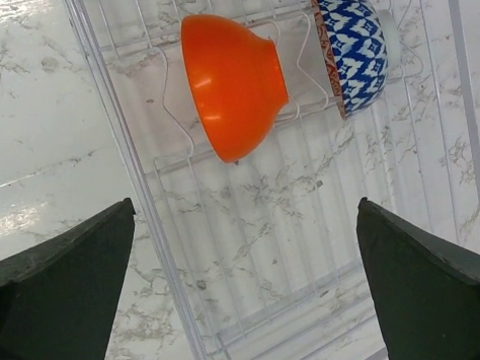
**Panning which way, right or left, would be a mistake if you want the zigzag bowl at (351,51) centred in the shot? Format: JSON**
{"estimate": "left"}

**When adding a border on one side to centre the zigzag bowl at (351,51), which side is left without a border, left or right? Format: JSON**
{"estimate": "left"}

